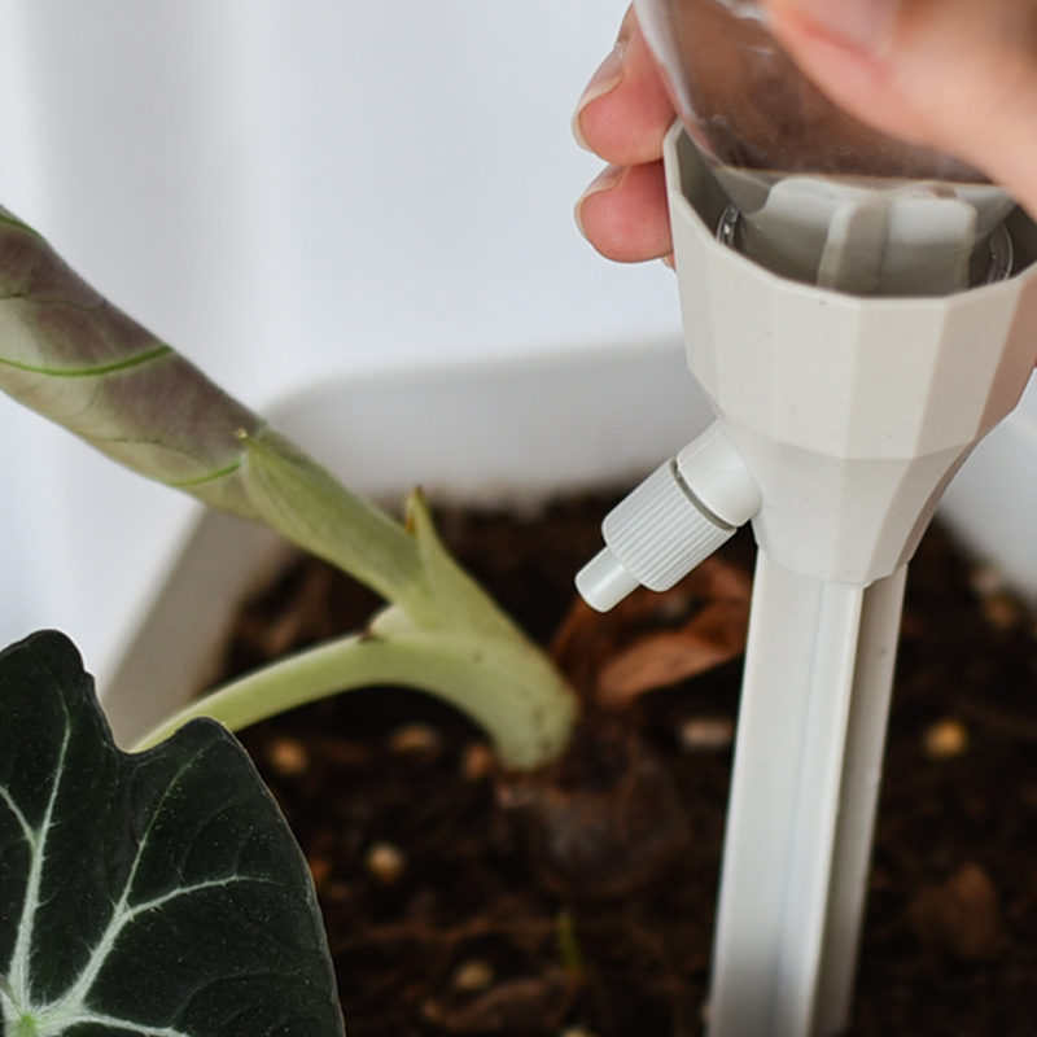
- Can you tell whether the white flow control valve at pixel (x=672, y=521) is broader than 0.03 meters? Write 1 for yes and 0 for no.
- 0
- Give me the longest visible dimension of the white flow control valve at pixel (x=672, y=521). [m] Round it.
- 0.03 meters
